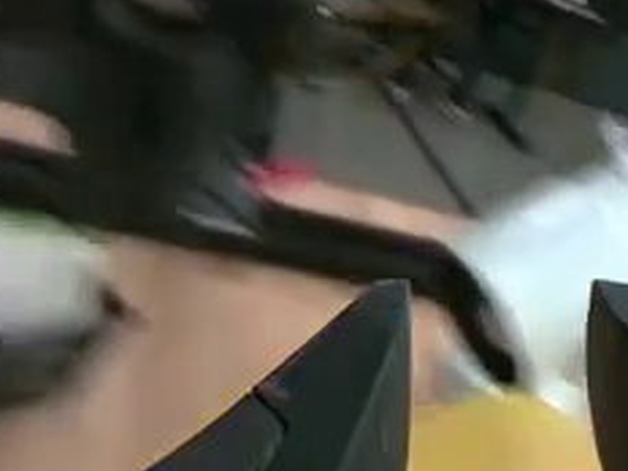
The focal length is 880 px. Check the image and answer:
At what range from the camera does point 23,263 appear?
452 millimetres

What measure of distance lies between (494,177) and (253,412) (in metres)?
4.04

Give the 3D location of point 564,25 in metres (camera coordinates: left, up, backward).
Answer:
(-1.379, 1.154, -4.663)

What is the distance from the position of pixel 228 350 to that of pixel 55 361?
0.13 metres

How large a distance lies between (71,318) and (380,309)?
36.4 centimetres

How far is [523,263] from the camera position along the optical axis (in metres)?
0.50

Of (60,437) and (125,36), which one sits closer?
(125,36)

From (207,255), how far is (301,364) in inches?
22.21

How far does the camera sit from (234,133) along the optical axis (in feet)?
0.92

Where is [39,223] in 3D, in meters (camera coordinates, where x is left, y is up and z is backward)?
(0.179, 0.009, -0.611)

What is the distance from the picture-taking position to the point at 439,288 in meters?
0.57

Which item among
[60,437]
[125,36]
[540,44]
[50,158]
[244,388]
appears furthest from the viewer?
[540,44]

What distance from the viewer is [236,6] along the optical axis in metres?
0.26

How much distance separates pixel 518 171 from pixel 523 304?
12.718 feet

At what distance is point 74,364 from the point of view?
442 mm

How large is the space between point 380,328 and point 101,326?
36.9cm

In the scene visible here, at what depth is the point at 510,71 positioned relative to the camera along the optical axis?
15.633 feet

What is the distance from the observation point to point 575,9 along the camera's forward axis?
4.59m

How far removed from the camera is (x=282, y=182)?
0.78m

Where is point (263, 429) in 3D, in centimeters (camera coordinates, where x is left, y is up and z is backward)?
(0.4, -1.5, -7.2)

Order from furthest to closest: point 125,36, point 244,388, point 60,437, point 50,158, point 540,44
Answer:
point 540,44 → point 50,158 → point 244,388 → point 60,437 → point 125,36

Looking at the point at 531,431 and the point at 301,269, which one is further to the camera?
the point at 301,269
